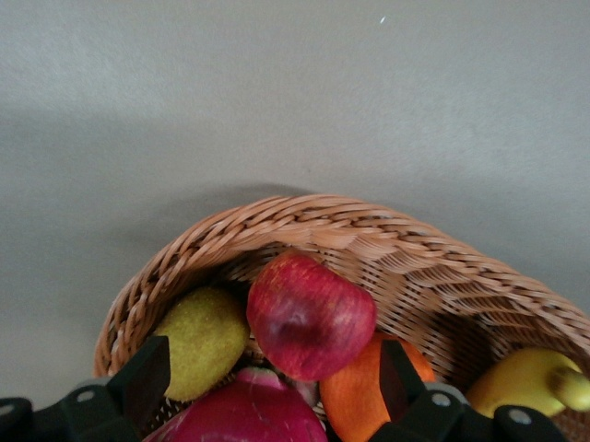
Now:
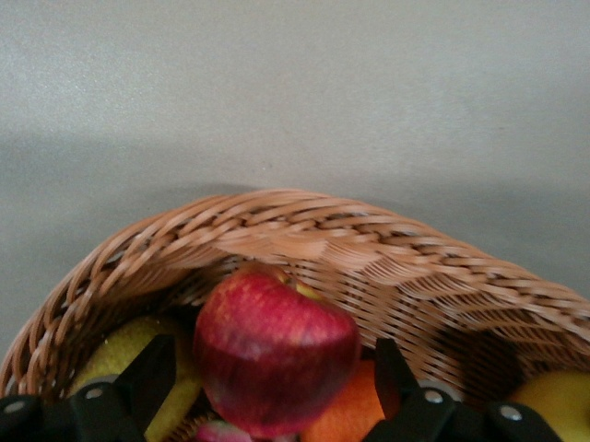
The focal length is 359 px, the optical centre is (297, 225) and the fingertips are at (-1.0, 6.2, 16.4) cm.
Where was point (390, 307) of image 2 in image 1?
[398, 291]
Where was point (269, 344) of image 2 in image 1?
[312, 307]
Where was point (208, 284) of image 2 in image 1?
[252, 264]
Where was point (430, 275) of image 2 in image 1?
[433, 267]
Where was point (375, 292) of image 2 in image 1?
[387, 278]
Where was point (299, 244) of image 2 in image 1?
[334, 237]
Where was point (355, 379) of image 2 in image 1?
[369, 343]
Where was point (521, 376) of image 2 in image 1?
[500, 353]
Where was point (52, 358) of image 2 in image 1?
[142, 313]
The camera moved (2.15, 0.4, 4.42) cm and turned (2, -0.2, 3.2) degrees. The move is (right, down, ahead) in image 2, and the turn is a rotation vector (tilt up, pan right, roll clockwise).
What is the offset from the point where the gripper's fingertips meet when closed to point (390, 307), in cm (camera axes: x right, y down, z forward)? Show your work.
Same point in image 1: (398, 291)
Lens distortion: small
Without the rotation = (398, 291) rotated by (-2, 0.2, -3.2) degrees = (404, 298)
Parallax in x = 404 − 390 = 14 px
Pixels from centre = 404 − 297 = 107 px
Depth = (focal length × move right − pixels from centre × move ahead) / parallax = (359 × 2.15 − 107 × 4.42) / 14 = (771.85 − 472.94) / 14 = 298.91 / 14 = 21.4 cm
Right of the camera = (x − centre x) × depth / focal length = (390 − 297) × 21.4 / 359 = 5.5 cm
Down from the camera = (y − centre y) × depth / focal length = (307 − 225) × 21.4 / 359 = 4.9 cm
From the fingertips = (right, down, depth) − fingertips = (5.5, 4.9, 21.4) − (-1.0, 6.2, 16.4) = (6.5, -1.3, 5.0) cm
Between the fingers? no
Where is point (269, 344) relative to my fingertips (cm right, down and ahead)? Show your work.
Same point in image 1: (312, 307)
Lens distortion: small
Without the rotation = (312, 307) rotated by (-2, 0.2, -3.2) degrees = (318, 319)
Parallax in x = 318 − 269 = 49 px
Pixels from centre = 318 − 297 = 21 px
Depth = (focal length × move right − pixels from centre × move ahead) / parallax = (359 × 2.15 − 21 × 4.42) / 49 = (771.85 − 92.82) / 49 = 679.03 / 49 = 13.9 cm
Right of the camera = (x − centre x) × depth / focal length = (269 − 297) × 13.9 / 359 = -1.1 cm
Down from the camera = (y − centre y) × depth / focal length = (344 − 225) × 13.9 / 359 = 4.6 cm
From the fingertips = (right, down, depth) − fingertips = (-1.1, 4.6, 13.9) − (-1.0, 6.2, 16.4) = (-0.1, -1.6, -2.5) cm
Between the fingers? maybe
